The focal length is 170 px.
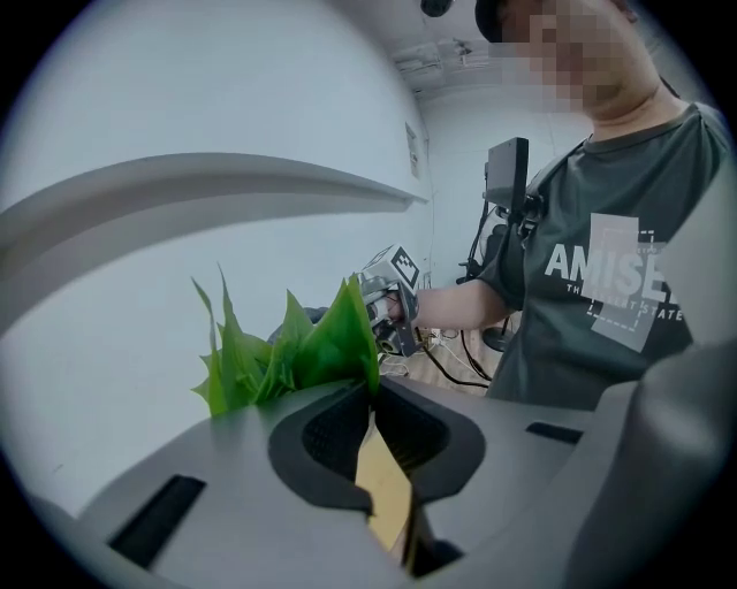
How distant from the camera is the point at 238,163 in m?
0.338

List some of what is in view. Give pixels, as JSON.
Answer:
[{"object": "leaves", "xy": [295, 350]}]

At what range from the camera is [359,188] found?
1006 millimetres

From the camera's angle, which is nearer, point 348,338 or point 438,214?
point 348,338

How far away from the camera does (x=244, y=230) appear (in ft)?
1.562

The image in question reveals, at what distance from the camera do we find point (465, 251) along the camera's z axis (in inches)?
84.29

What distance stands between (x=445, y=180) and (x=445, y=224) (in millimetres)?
627

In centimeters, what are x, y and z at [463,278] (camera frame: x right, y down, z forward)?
(121.9, -18.7, 208.0)

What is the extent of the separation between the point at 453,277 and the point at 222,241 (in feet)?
8.242

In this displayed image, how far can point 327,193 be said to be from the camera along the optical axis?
0.777 m

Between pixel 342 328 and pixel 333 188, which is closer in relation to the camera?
pixel 342 328

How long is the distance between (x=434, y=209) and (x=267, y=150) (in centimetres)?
231.8

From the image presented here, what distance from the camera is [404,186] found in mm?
1273

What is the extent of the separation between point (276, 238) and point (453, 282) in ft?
7.679

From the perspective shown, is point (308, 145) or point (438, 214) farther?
point (438, 214)

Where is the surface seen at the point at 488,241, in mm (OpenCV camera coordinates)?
(1511, -664, 1893)

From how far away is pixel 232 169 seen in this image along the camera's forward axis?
14.01 inches

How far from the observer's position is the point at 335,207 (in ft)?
2.773
